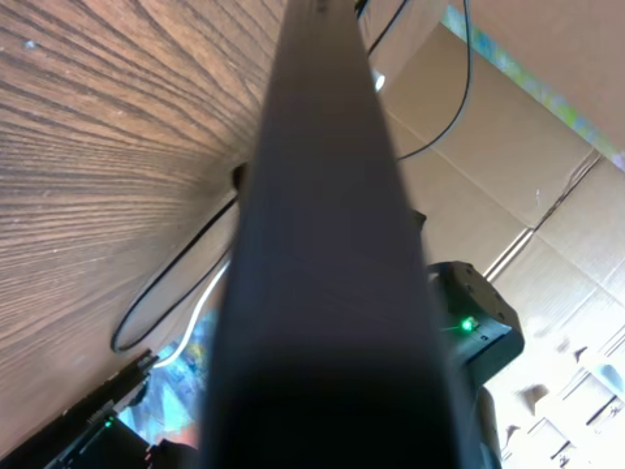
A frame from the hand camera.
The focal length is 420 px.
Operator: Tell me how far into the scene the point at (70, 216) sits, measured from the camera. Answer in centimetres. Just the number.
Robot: 18.9
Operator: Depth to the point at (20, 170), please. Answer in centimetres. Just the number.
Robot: 14.2
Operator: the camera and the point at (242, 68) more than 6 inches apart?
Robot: Yes
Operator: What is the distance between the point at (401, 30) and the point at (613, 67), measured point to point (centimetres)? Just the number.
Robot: 35.9
